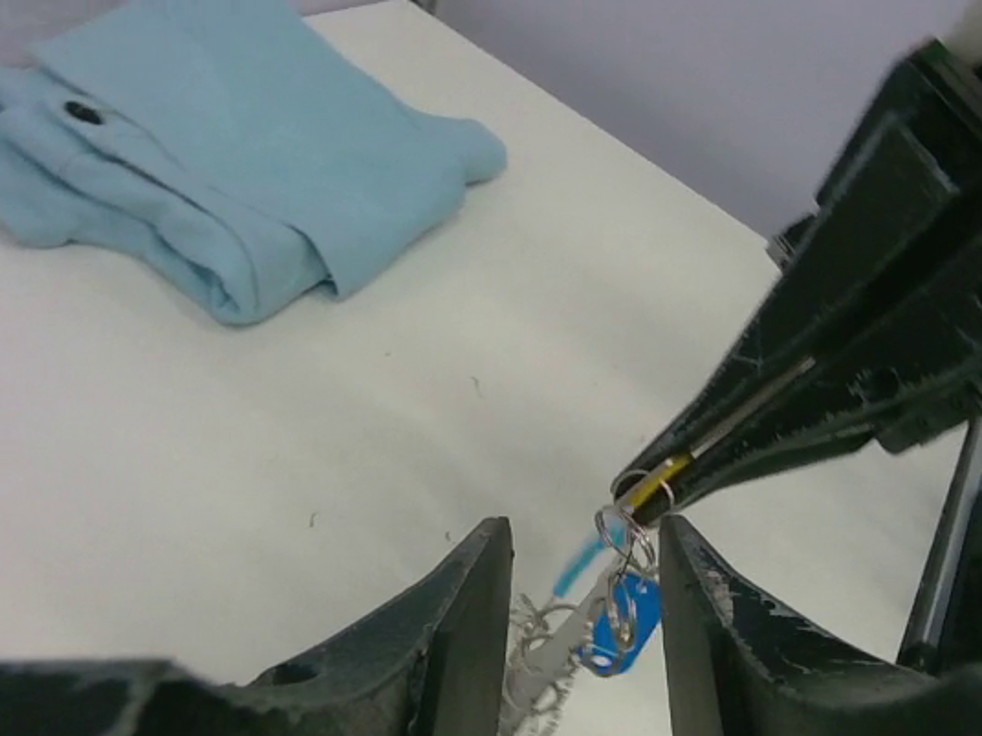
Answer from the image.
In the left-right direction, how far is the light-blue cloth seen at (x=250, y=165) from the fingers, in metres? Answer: 0.213 metres to the left
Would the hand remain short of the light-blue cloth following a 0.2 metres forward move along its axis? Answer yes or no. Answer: Yes
